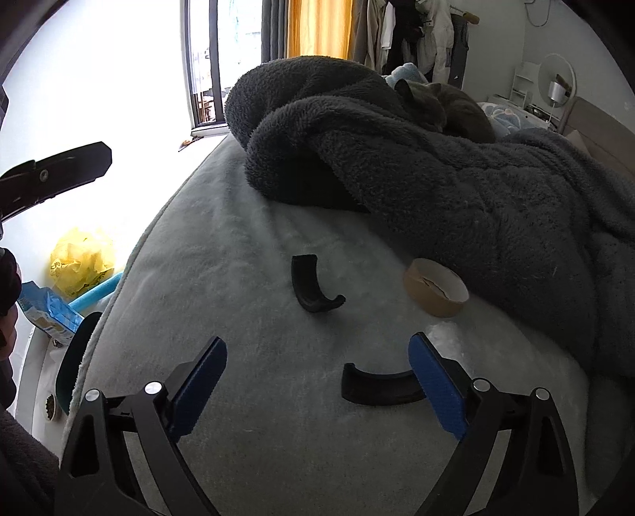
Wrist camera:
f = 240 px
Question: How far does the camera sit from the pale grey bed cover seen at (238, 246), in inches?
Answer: 8.2 inches

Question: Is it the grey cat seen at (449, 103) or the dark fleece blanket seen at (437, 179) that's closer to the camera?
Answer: the dark fleece blanket

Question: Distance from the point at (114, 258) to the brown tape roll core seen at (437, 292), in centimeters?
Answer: 108.0 centimeters

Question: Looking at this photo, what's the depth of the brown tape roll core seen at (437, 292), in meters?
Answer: 0.168 meters

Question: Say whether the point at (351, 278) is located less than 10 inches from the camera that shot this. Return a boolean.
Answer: true

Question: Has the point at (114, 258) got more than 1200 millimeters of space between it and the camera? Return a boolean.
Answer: false

